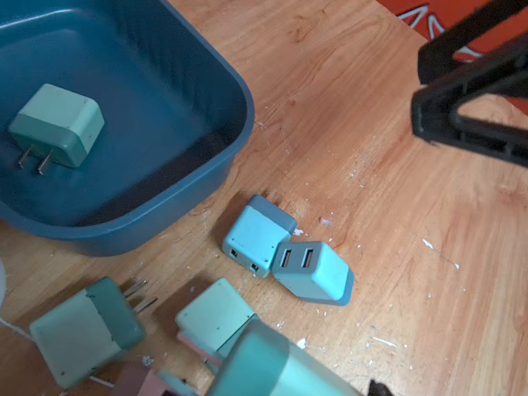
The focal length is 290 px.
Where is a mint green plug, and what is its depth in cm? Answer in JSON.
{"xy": [57, 124], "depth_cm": 20.2}
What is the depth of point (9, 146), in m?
0.21
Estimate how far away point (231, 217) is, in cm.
24.1
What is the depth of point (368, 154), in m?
0.31
